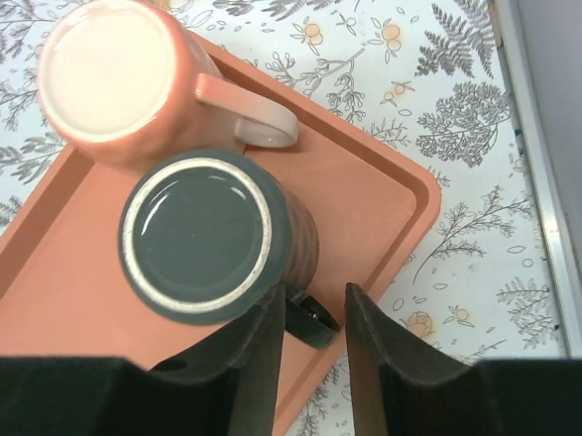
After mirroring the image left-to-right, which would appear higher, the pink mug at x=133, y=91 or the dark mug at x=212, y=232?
the pink mug
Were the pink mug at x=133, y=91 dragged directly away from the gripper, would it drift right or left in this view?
left
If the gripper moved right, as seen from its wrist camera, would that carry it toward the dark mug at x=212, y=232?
no
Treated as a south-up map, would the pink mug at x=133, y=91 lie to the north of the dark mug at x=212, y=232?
no
